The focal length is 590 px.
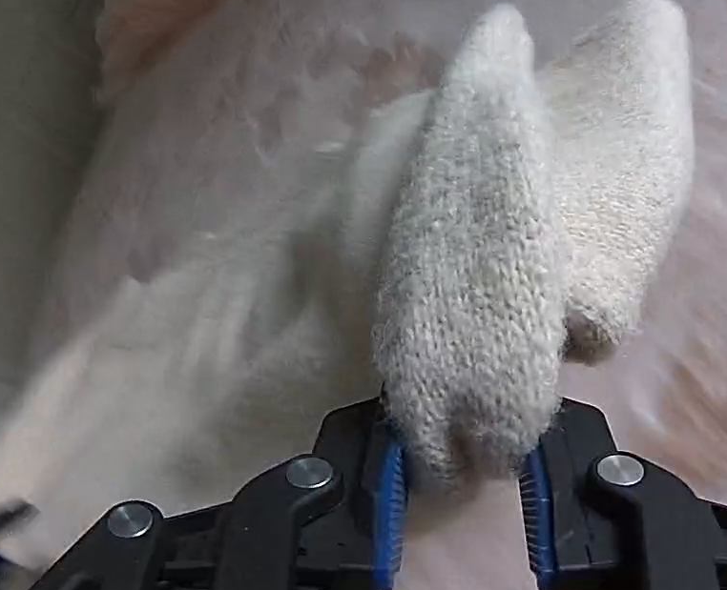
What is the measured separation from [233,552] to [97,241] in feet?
2.628

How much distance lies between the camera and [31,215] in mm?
1502

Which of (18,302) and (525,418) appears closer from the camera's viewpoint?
(525,418)

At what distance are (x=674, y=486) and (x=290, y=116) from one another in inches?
18.49

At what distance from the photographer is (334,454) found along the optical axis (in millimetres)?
94

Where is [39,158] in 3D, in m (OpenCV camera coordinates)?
(-0.993, -0.367, 1.565)

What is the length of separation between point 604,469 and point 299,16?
2.080ft

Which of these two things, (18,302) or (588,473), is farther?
(18,302)

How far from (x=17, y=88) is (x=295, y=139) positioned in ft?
5.221

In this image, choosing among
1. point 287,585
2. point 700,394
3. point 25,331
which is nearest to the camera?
point 287,585

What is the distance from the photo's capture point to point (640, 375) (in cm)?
19.5

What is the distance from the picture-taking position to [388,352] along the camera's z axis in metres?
0.101

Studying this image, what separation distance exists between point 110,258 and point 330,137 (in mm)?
408

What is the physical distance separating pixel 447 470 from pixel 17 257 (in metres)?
1.652

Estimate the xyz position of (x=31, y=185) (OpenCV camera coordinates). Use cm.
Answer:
(-98.4, -28.0, 152.3)

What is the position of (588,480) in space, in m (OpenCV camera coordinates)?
(0.031, 0.027, 0.078)

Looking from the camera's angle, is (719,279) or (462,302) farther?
(719,279)

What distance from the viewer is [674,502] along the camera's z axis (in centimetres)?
6.8

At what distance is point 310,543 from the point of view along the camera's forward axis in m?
0.076

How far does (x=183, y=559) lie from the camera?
0.251 ft

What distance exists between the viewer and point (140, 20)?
1.015 meters

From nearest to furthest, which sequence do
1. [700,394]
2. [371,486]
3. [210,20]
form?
[371,486] → [700,394] → [210,20]

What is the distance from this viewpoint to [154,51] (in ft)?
3.465
